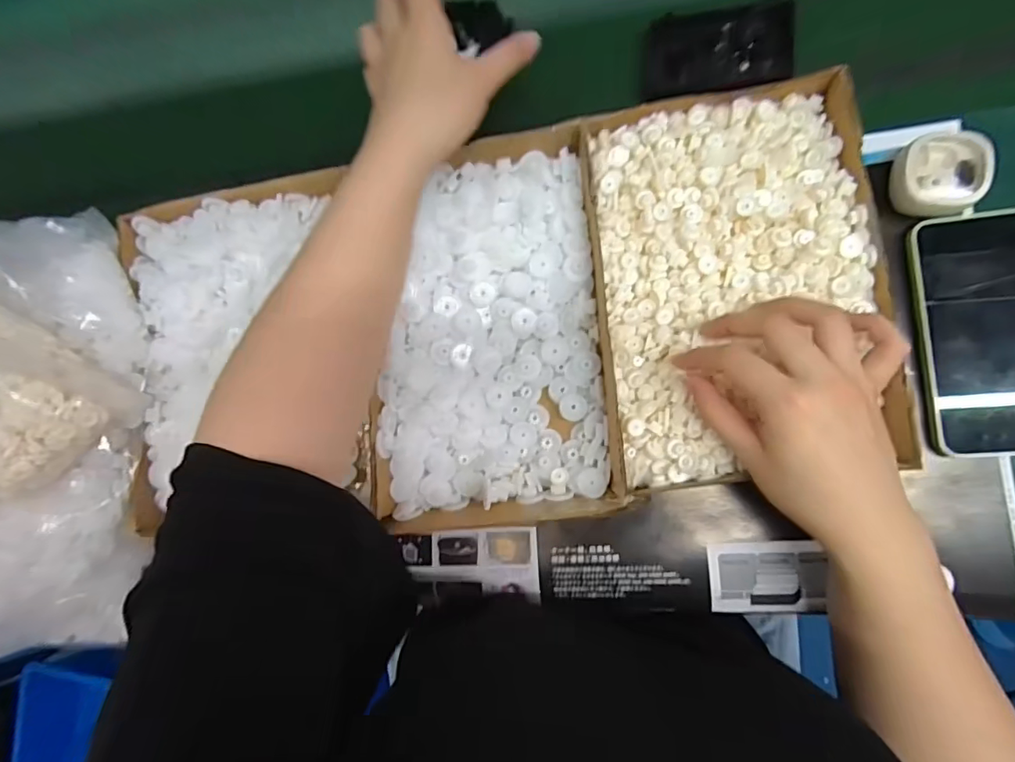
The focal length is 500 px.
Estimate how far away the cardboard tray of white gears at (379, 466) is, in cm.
36.6
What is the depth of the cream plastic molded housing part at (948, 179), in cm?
34.0
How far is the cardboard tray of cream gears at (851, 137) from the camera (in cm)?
33.8
